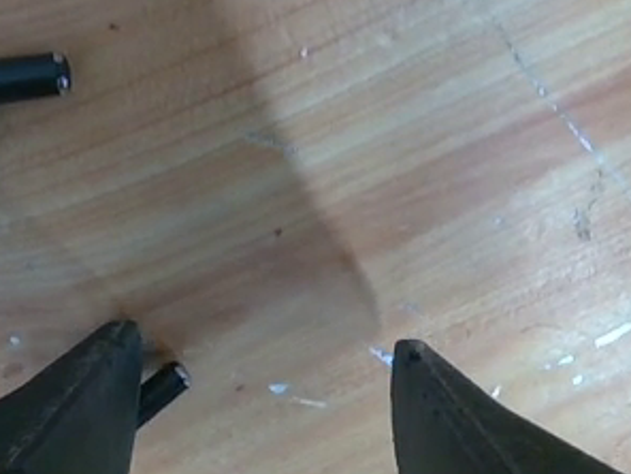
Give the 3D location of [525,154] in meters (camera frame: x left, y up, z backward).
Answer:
(-0.035, 0.014, -0.144)

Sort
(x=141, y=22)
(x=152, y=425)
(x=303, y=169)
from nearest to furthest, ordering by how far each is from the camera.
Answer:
1. (x=141, y=22)
2. (x=303, y=169)
3. (x=152, y=425)

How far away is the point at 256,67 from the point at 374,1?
0.064 feet

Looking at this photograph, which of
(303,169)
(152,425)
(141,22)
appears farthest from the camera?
(152,425)

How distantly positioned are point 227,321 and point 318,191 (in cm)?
3.1

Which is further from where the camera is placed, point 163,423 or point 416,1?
point 163,423

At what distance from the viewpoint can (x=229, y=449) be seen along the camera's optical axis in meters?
0.172

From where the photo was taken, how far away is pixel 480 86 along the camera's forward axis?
13.4cm

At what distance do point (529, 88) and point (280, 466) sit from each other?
0.094 metres

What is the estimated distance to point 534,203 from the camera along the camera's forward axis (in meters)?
0.150

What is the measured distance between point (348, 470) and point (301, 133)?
8.6 cm

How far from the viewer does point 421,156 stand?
139 mm

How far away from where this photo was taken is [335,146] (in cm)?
13.4

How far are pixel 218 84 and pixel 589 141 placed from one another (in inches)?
2.55

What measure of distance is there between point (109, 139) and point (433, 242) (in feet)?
0.197

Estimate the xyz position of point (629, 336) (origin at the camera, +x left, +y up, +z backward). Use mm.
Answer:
(-65, -21, -177)

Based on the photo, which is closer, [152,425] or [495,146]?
[495,146]

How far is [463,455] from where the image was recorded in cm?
9.2

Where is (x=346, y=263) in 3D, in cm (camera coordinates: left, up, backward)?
(-0.5, -0.5, -14.9)

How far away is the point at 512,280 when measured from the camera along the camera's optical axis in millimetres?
161

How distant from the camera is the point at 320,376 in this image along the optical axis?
165 millimetres

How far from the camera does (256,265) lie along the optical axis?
0.145 metres
